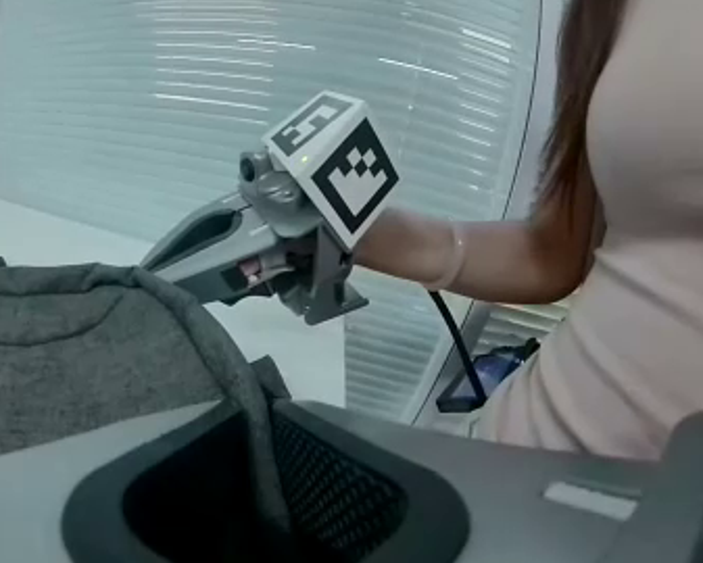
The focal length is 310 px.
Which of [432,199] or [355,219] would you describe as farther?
[432,199]

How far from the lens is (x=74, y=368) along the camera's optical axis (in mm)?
106

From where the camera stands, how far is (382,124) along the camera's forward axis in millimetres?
430

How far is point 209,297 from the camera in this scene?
0.185 metres

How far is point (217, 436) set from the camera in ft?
0.267

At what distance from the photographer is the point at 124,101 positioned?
0.373 metres

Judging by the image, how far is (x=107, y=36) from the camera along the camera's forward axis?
1.068 feet

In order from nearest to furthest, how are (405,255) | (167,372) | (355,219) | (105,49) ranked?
(167,372)
(355,219)
(405,255)
(105,49)

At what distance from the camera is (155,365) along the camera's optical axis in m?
0.118

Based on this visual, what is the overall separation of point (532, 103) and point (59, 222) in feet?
2.692

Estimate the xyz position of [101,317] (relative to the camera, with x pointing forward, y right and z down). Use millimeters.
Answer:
(123, -122, 21)

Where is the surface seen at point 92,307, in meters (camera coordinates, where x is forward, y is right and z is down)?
(0.125, -0.130, 0.017)

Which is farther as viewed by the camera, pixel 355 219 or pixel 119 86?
pixel 119 86

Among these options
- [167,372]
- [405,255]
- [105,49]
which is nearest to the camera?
[167,372]

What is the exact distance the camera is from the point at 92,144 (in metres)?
0.390

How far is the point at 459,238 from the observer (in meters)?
0.306

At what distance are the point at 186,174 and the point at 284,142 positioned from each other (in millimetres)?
331

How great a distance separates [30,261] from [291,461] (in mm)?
414

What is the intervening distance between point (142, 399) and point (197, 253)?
0.102 m

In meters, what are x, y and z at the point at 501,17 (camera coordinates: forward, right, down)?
(0.383, 0.253, -0.377)

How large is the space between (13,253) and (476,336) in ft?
2.427

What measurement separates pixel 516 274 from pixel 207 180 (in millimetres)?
436

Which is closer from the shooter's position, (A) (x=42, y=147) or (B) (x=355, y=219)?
(B) (x=355, y=219)
